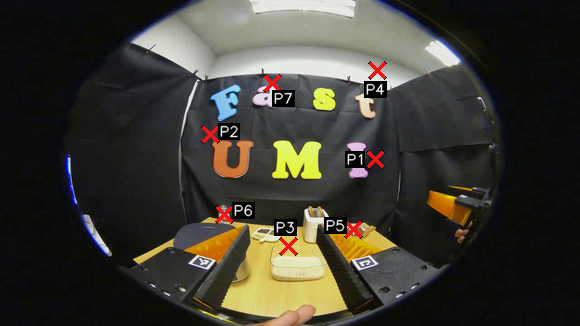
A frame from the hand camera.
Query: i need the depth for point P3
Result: 59.3cm
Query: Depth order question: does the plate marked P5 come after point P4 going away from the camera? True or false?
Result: false
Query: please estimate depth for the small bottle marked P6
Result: 66.7cm
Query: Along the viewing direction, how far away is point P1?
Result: 92.8cm
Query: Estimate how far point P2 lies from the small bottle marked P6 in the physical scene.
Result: 65.4cm
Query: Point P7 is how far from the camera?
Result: 96.7cm
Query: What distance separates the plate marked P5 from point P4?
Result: 169.4cm
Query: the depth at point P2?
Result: 92.8cm
